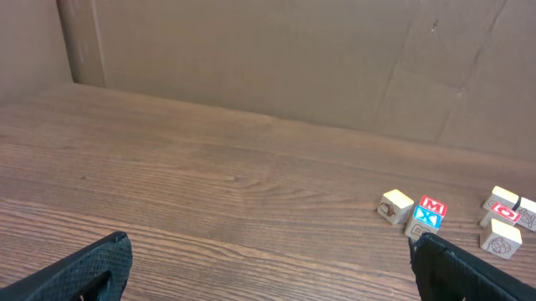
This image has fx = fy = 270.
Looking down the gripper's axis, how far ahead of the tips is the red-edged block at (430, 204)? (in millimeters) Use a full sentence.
The along-axis distance from the fingertips to the red-edged block at (430, 204) works out to 218 mm.
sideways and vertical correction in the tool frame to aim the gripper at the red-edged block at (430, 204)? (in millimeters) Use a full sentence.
To line the gripper up with the red-edged block at (430, 204) in its own frame, it should move 213 mm to the right and 147 mm down.
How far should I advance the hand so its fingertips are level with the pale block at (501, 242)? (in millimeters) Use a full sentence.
Looking down the gripper's axis, the fingertips are behind the pale block at (501, 242) by 173 mm.
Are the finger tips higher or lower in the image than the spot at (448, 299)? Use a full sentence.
The finger tips are higher in the image.
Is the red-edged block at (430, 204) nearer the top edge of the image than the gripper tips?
Yes.
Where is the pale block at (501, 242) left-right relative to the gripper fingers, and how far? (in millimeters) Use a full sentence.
The horizontal offset in the image from the tool tip to the pale block at (501, 242) is 280 mm to the right.
